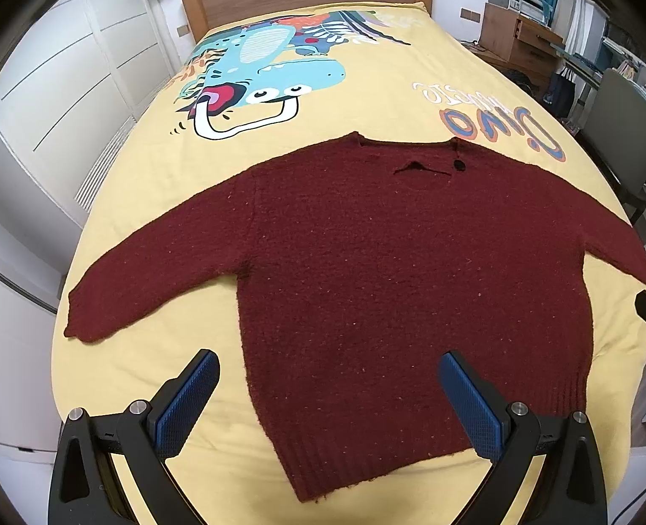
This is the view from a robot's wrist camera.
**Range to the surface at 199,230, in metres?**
0.333 metres

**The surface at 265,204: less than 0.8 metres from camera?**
yes

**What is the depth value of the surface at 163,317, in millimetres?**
290 millimetres

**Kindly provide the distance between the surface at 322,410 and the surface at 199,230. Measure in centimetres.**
27.8 centimetres

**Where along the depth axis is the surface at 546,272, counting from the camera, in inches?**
10.1 inches

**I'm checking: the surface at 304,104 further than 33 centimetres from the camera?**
yes

